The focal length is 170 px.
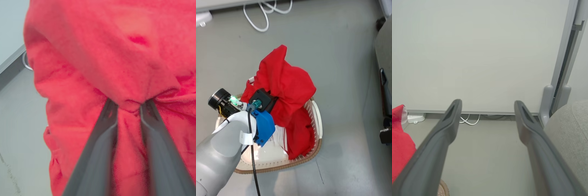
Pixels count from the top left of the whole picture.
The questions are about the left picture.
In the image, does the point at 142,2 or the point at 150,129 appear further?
the point at 142,2

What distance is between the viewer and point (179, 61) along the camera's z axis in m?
0.082

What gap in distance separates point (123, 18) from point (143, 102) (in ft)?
0.165

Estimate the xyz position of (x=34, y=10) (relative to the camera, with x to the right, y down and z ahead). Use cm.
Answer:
(-3.4, -4.7, 9.5)

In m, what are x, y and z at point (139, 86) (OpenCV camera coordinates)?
(0.021, -0.006, 0.082)

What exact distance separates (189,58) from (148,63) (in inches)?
0.96

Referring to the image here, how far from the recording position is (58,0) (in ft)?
0.270

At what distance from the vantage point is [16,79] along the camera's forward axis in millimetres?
608

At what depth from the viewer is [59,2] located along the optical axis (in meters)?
0.082

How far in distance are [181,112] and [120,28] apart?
5.7 centimetres

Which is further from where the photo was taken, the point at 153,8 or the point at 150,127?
the point at 153,8

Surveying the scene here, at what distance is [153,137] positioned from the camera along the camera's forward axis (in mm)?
65

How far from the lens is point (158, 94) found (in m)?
0.087

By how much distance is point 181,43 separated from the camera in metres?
0.084

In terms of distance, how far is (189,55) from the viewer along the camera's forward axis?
3.19 inches

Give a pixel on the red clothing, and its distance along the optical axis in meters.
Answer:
[126, 35], 0.083 meters

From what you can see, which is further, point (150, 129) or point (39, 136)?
point (39, 136)
